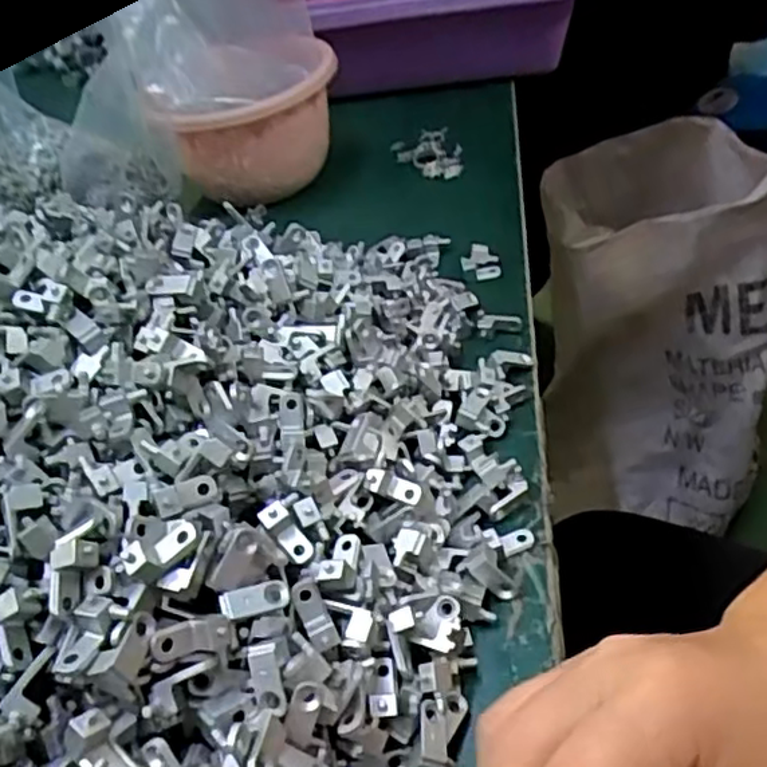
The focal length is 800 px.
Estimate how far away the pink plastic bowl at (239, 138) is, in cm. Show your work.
Edges: (174, 147), (337, 58)
Actual span ≈ 14.0 cm
Apparent span = √((337 - 174)² + (147 - 58)²) = 186 px
Distance from the camera = focal length × actual span / apparent span = 800 × 14.0 / 186 = 60.2 cm
